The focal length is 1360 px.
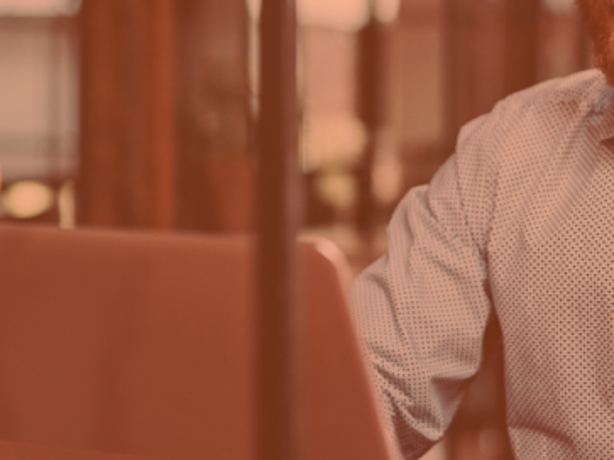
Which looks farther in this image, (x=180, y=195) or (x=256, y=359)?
(x=180, y=195)

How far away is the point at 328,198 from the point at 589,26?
446 centimetres

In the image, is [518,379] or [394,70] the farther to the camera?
[394,70]

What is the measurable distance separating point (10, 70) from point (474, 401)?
2.33 m

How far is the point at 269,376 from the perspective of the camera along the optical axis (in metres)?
0.64

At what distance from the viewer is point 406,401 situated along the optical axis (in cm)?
158

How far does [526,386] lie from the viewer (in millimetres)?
1621

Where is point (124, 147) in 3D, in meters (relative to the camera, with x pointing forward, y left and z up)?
(5.74, 0.78, 0.35)

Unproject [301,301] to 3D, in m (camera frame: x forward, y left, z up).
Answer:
(0.75, 0.00, -0.04)

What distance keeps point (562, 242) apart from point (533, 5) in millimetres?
4012

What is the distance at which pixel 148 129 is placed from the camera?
577 cm

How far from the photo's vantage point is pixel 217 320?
795 mm

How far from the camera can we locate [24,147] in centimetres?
558

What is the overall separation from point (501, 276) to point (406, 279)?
0.11 metres

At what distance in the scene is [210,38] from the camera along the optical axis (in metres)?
6.04

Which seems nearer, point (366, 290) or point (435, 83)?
point (366, 290)

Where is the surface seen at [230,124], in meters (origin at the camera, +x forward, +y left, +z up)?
(5.94, 0.33, 0.46)

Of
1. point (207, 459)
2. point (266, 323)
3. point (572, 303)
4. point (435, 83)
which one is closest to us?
point (266, 323)

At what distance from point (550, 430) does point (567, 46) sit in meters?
4.09

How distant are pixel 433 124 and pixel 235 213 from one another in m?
0.97

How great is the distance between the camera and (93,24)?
5734 millimetres

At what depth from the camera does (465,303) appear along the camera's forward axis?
165 centimetres

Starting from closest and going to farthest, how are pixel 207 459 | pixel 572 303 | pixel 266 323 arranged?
pixel 266 323 → pixel 207 459 → pixel 572 303
